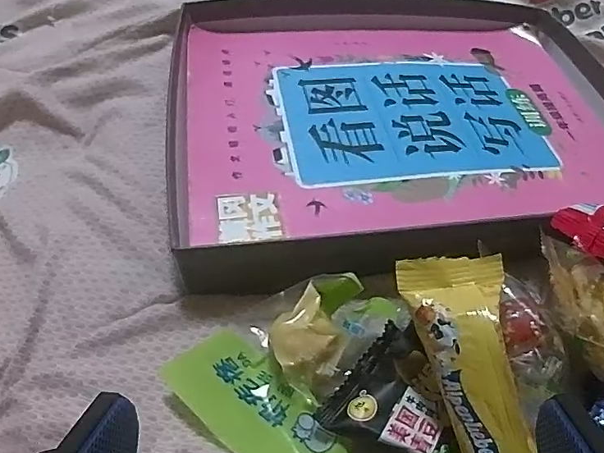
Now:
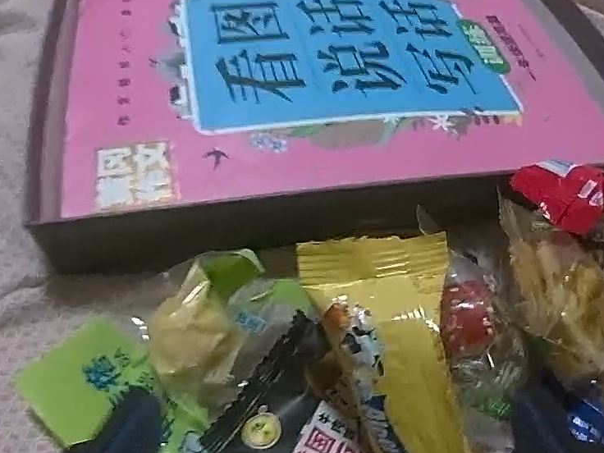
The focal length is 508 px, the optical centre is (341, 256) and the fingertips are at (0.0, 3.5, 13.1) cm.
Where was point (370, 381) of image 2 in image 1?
[449, 359]
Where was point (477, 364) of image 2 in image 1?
[527, 357]
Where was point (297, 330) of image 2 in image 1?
[388, 335]
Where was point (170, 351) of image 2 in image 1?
[291, 348]
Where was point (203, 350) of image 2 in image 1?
[318, 347]
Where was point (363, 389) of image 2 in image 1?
[444, 367]
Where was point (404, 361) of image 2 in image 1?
[475, 343]
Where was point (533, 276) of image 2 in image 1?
[568, 290]
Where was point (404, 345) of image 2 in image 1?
[476, 332]
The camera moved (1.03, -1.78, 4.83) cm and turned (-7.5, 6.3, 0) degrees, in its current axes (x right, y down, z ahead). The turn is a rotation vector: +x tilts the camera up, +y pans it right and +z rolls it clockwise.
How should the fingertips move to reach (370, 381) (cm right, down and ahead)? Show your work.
Match in image 1: (449, 359)
Lens distortion: small
With the camera's turn undone = (449, 359) rotated by (7.5, -6.3, 0) degrees = (390, 290)
Shift in y = 290 - 381 = -91 px
Pixels from centre = 290 - 256 = 34 px
Depth = (focal length * move down - pixels from centre * move ahead) / shift = (508 * (-1.78) - 34 * 4.83) / (-91) = (-904.24 - 164.22) / (-91) = -1068.46 / (-91) = 11.7 cm
Right of the camera = (x - centre x) * depth / focal length = (370 - 341) * 11.7 / 508 = 0.7 cm
Down from the camera = (y - centre y) * depth / focal length = (381 - 256) * 11.7 / 508 = 2.9 cm
From the fingertips = (right, down, depth) - fingertips = (0.7, 2.9, 11.7) - (0.0, 3.5, 13.1) = (0.7, -0.6, -1.4) cm
Between the fingers? yes
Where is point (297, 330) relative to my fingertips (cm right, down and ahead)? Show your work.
Match in image 1: (388, 335)
Lens distortion: small
With the camera's turn undone = (388, 335) rotated by (7.5, -6.3, 0) degrees = (332, 268)
Shift in y = 268 - 330 = -62 px
Pixels from centre = 268 - 256 = 12 px
Depth = (focal length * move down - pixels from centre * move ahead) / shift = (508 * (-1.78) - 12 * 4.83) / (-62) = (-904.24 - 57.96) / (-62) = -962.2 / (-62) = 15.5 cm
Right of the camera = (x - centre x) * depth / focal length = (297 - 341) * 15.5 / 508 = -1.3 cm
Down from the camera = (y - centre y) * depth / focal length = (330 - 256) * 15.5 / 508 = 2.3 cm
From the fingertips = (right, down, depth) - fingertips = (-1.3, 2.3, 15.5) - (0.0, 3.5, 13.1) = (-1.3, -1.2, 2.4) cm
Between the fingers? no
